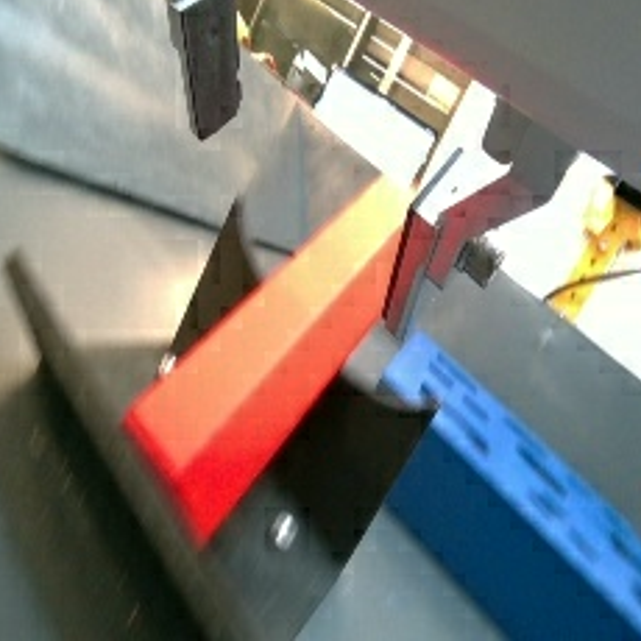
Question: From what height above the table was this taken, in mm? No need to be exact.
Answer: 110mm.

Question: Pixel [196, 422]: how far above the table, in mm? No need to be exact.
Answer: 44mm.

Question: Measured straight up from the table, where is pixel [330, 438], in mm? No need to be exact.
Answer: 36mm.

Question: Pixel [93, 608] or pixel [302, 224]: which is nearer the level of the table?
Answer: Pixel [93, 608].

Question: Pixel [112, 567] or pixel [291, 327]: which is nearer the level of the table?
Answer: Pixel [112, 567].

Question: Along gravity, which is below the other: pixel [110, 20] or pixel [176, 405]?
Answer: Pixel [176, 405].

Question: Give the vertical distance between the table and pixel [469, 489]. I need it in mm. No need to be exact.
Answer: 38mm.

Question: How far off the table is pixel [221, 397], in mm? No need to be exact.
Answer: 50mm.

